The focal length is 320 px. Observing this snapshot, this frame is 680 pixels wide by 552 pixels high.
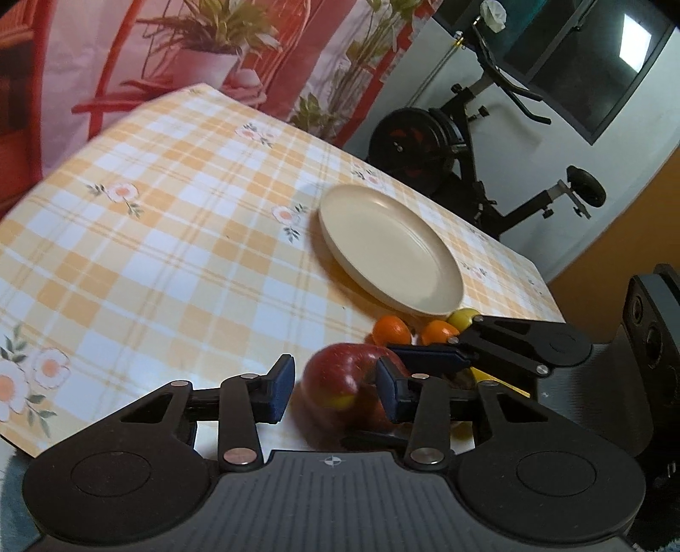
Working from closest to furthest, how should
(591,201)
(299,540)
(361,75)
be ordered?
1. (299,540)
2. (361,75)
3. (591,201)

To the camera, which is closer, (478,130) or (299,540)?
(299,540)

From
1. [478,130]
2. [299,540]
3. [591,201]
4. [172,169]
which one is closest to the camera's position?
[299,540]

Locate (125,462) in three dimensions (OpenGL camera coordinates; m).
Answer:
(-0.044, -0.037, -0.049)

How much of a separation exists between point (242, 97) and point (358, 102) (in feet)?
1.580

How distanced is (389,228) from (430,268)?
0.072 m

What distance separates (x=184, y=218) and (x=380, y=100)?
154.7cm

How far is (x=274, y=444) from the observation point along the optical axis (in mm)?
175

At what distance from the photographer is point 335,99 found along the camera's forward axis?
84.7 cm

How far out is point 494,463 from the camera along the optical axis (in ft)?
0.172

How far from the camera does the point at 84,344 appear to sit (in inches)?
5.84

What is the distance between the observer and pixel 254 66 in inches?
21.57

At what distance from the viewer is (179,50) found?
15.31 inches

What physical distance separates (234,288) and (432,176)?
4.469 feet

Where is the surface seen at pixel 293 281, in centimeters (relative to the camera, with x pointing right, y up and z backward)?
(-3.4, 0.6, -26.9)

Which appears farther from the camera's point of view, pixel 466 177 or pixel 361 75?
pixel 466 177

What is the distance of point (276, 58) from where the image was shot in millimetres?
570

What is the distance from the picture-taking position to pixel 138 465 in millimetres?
50

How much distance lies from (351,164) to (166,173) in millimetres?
312

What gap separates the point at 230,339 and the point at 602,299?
106.9 centimetres

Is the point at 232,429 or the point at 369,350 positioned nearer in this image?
the point at 232,429

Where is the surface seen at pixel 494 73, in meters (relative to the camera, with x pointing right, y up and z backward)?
(0.625, 0.830, -0.902)

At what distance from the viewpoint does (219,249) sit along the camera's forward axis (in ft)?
0.821
